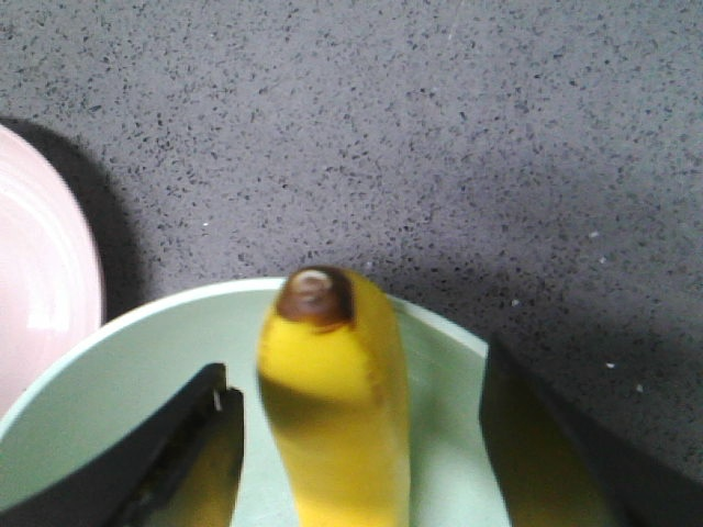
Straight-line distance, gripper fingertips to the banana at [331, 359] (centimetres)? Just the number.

1

